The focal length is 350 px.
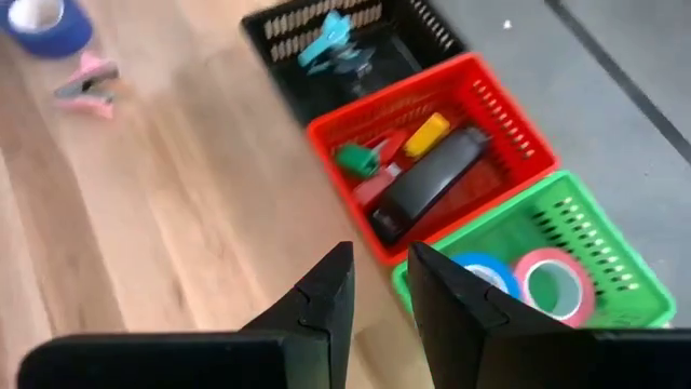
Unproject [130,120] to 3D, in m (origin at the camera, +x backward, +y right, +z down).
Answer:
(-0.297, -0.189, -0.063)

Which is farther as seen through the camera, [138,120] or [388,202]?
[138,120]

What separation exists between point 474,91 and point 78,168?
327mm

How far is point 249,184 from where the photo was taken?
28.7 cm

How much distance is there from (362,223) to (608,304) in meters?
0.193

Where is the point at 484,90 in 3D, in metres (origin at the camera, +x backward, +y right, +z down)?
(-0.278, 0.105, -0.083)

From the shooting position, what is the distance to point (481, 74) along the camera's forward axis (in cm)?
27.5

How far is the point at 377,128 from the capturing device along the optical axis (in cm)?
28.7

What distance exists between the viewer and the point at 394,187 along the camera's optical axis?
23.1cm

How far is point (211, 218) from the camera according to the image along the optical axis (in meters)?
0.275

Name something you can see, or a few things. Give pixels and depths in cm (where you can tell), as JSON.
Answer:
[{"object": "red basket", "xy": [507, 112], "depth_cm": 26.8}, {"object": "black stapler", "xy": [431, 183], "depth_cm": 23.8}, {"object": "pink roll", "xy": [553, 283], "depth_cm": 26.3}, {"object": "blue roll", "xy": [483, 273]}]

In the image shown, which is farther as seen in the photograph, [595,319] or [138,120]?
[138,120]

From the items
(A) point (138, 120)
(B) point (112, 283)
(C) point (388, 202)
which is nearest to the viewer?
(C) point (388, 202)

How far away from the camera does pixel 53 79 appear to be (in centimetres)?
30.5

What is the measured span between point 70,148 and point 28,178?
37 millimetres

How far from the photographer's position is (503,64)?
120.8cm

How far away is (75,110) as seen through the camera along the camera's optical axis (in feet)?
0.973

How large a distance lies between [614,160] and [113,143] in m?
1.300
